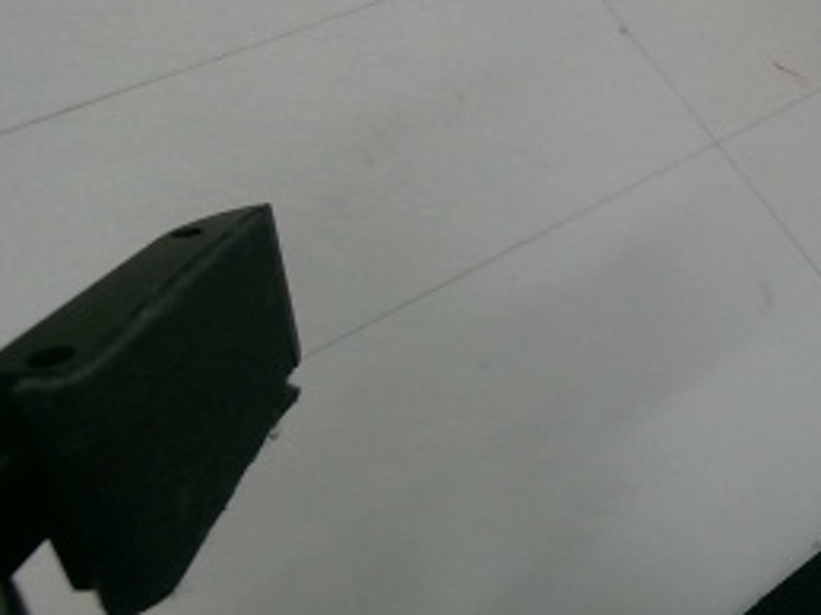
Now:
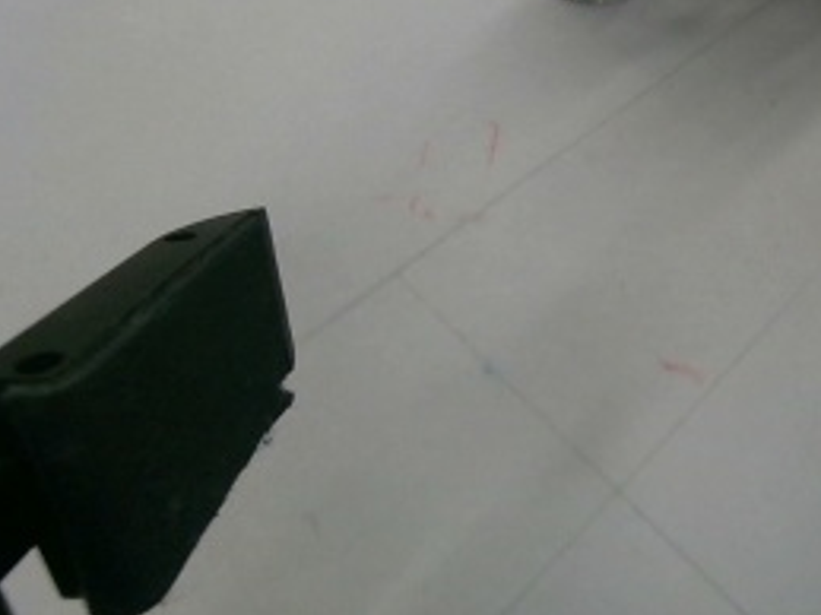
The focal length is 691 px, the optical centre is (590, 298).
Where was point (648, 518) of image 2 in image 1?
[739, 169]
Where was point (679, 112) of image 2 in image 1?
out of view
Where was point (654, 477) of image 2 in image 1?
[750, 142]
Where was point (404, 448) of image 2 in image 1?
[542, 67]
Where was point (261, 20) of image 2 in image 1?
out of view
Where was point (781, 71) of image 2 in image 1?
out of view
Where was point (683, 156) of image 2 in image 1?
out of view
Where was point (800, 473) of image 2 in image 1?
out of view
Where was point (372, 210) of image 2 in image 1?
out of view
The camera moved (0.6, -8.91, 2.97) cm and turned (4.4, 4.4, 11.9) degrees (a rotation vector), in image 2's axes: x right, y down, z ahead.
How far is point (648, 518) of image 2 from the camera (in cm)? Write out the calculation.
Match in image 1: (739, 169)
Lens distortion: small
Corrected for the turn = (739, 169) rotated by (-4.4, -4.4, -11.9) degrees = (660, 202)
Shift in y = 202 - 518 = -316 px
Pixels from centre = 202 - 298 = -96 px
Depth = (focal length * move down - pixels from centre * move ahead) / shift = (691 * (-8.91) - (-96) * 2.97) / (-316) = (-6156.81 - (-285.12)) / (-316) = -5871.69 / (-316) = 18.6 cm
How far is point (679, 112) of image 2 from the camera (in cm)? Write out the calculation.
Match in image 1: out of view, so can't triangulate
Estimated depth: about 25.8 cm
